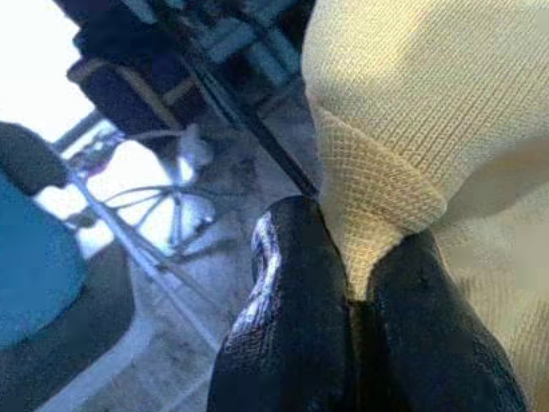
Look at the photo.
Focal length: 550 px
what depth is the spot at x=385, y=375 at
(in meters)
0.06 meters.
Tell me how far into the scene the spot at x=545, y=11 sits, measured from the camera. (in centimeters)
8 centimeters.
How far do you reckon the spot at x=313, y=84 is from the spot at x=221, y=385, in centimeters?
5 centimeters.
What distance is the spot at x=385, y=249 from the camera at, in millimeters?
72 millimeters.
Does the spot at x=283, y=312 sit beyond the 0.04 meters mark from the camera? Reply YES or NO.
YES.
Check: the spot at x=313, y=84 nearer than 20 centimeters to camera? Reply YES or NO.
YES.
